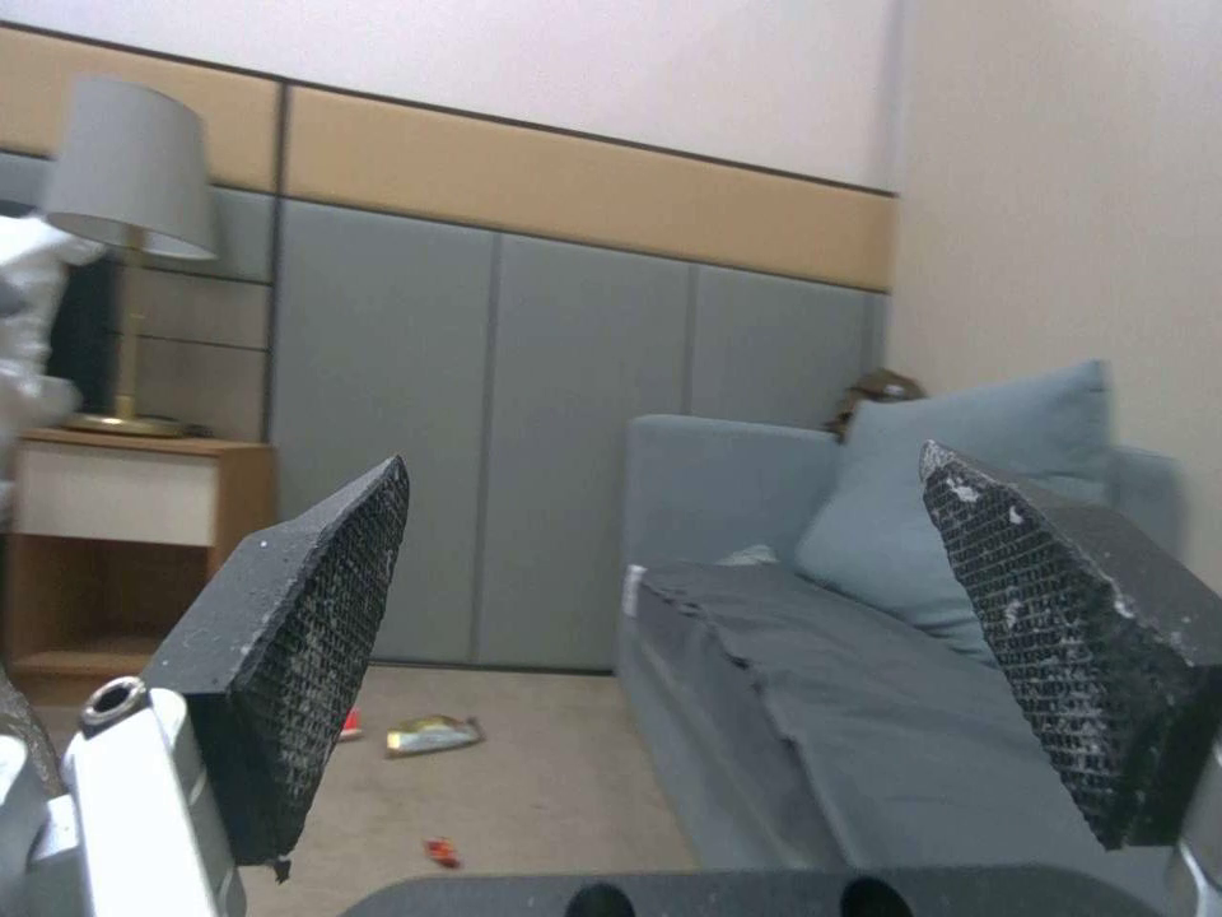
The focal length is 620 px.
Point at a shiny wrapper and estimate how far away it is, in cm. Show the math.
Pixel: (434, 735)
Edge pixels: (386, 742), (480, 727)
Apparent size = sqrt((480 - 386)**2 + (742 - 727)**2) = 95 px
Actual size ~ 20.2 cm
Depth = focal length * actual size / apparent size = 620 * 20.2 / 95 = 131.8 cm
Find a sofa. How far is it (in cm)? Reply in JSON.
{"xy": [816, 661], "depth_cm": 83.4}
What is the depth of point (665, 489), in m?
1.57
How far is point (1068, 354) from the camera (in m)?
1.24
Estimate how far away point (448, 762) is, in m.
1.23
